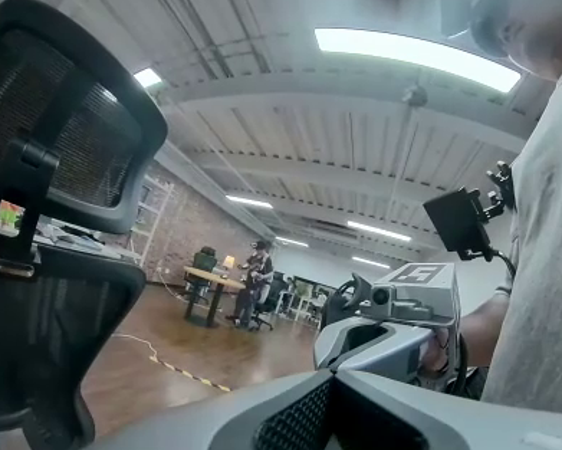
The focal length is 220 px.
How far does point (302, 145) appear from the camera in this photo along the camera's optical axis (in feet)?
10.986

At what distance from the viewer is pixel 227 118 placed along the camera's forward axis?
10.994 feet

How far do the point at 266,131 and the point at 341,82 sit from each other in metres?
1.631

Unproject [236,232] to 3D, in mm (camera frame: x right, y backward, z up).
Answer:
(-1295, -6442, -191)

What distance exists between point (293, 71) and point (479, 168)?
7.935ft

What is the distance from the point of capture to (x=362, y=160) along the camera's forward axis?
3.059 meters

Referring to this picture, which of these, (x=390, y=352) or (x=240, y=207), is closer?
(x=390, y=352)

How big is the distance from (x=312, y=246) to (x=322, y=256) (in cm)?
34.1

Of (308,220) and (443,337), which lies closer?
(443,337)

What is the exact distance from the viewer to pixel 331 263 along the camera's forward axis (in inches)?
186.98

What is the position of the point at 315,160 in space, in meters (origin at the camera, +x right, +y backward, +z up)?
(0.542, -3.585, 1.079)

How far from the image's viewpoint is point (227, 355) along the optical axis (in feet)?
7.431

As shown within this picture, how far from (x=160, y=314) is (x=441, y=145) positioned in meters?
4.357

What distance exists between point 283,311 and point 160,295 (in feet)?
8.397

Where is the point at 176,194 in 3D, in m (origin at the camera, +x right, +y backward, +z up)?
(-2.337, -4.877, 0.715)

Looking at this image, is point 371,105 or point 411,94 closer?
point 411,94

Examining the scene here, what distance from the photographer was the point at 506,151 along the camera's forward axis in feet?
5.178

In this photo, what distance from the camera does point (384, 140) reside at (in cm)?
250.5

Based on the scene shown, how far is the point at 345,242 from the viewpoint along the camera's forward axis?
4.676 metres

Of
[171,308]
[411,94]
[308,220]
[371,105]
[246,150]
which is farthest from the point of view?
[308,220]

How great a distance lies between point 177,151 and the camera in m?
4.053

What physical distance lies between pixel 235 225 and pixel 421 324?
6383 mm

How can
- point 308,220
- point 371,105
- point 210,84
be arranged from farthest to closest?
point 308,220, point 210,84, point 371,105
